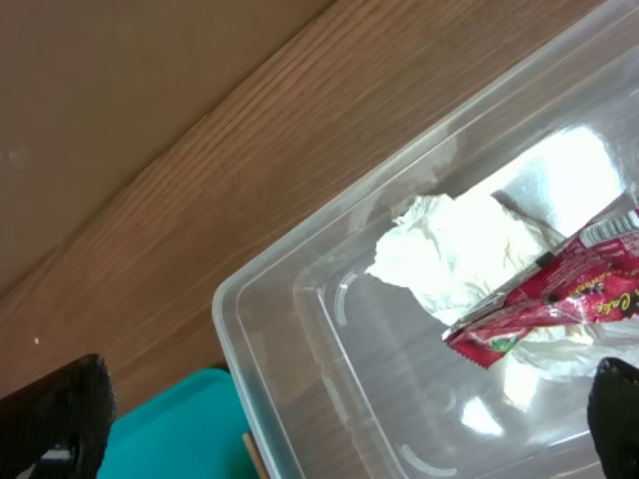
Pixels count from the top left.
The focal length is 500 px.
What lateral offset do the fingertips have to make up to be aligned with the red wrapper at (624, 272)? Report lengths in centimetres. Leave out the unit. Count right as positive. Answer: +13.7
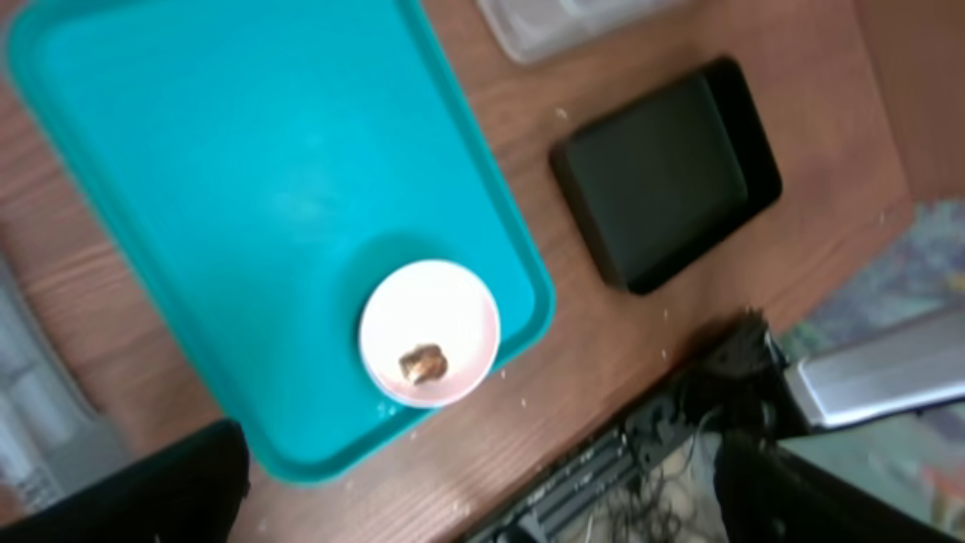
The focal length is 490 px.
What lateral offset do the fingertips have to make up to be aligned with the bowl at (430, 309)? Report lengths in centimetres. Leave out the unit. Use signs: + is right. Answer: -4.8
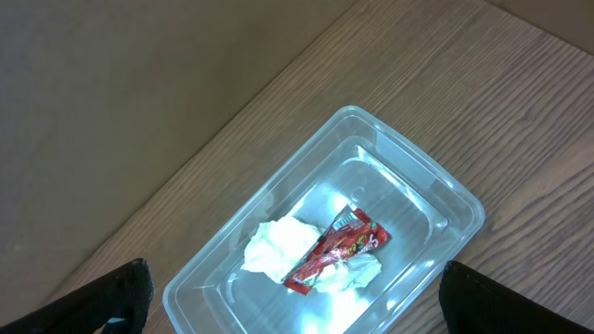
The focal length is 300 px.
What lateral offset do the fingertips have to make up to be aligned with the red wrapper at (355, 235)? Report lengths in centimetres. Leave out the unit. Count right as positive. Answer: +7.2
